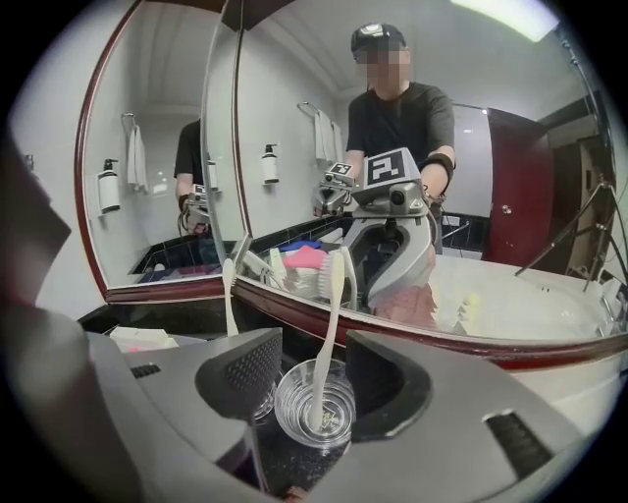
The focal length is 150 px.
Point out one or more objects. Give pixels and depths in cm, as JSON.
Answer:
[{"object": "white toothbrush", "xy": [337, 279], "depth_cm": 11.2}]

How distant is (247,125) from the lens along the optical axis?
449 mm

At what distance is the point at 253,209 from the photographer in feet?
1.853

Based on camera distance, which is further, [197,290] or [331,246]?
[331,246]

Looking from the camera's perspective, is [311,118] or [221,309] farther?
[311,118]

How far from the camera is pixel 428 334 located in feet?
0.299

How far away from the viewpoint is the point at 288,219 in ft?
2.544

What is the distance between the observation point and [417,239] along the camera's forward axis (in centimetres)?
13.1

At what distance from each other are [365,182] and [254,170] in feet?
1.734

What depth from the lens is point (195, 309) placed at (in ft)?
0.720

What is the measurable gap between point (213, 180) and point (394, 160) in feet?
1.982

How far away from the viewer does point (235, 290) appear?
20.8 centimetres

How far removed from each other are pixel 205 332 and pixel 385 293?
327 mm

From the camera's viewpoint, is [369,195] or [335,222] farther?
[335,222]

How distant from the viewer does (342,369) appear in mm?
115

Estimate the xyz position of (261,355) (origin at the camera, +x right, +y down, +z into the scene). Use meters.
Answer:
(-0.033, 0.061, 0.078)

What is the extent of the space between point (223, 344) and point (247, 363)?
0.019m

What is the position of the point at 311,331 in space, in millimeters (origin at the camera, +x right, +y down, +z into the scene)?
(-4, 78, 141)
